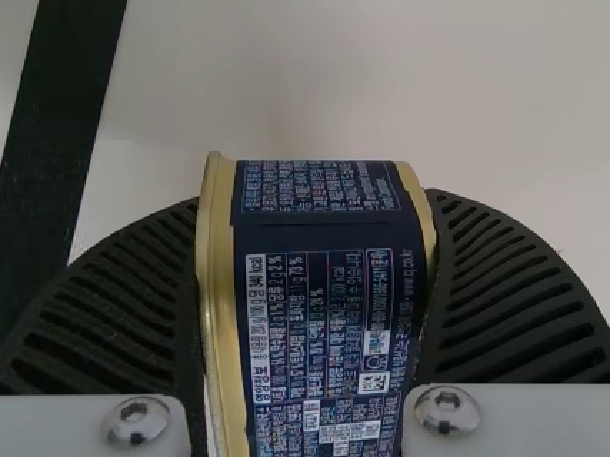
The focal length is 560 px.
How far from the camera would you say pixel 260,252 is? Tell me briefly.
From where the picture was taken, pixel 260,252 is about 10 cm away.

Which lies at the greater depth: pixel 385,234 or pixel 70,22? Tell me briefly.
For pixel 385,234 versus pixel 70,22, the deeper object is pixel 70,22.

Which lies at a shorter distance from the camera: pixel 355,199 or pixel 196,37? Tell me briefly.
Of pixel 355,199 and pixel 196,37, nearest the camera position is pixel 355,199.

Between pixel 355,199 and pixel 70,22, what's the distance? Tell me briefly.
The distance from pixel 355,199 to pixel 70,22 is 12 cm.

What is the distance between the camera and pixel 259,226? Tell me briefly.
Pixel 259,226 is at a depth of 10 cm.

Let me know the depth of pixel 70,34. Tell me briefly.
From where the picture was taken, pixel 70,34 is about 18 cm away.

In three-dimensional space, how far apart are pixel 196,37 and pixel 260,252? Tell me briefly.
A straight line from pixel 196,37 to pixel 260,252 would be 11 cm long.

